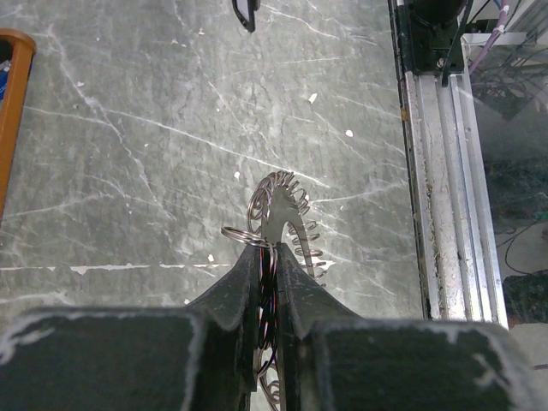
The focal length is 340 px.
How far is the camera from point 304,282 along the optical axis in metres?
0.099

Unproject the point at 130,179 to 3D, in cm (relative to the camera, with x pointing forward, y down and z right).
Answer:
(44.0, -3.7, -18.8)

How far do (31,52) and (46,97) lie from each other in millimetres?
68

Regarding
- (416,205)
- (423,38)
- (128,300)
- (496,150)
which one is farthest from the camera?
(496,150)

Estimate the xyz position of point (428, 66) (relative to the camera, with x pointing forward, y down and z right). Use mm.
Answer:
(460, -196, 215)

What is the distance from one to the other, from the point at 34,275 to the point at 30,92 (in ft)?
0.851

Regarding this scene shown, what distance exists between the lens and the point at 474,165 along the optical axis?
0.436 meters

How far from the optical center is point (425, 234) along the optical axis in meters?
0.417

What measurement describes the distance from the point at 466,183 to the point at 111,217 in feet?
1.508

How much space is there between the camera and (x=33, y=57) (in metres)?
0.486

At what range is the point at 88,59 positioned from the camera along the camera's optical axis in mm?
484

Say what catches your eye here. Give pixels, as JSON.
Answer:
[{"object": "keyring", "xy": [287, 210]}]

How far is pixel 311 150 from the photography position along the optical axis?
1.460 feet

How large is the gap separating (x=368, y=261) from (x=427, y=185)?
0.128 m

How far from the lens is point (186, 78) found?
0.473 metres

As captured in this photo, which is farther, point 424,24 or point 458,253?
point 424,24

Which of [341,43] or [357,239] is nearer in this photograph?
[357,239]

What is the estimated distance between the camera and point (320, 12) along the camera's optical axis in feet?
1.626
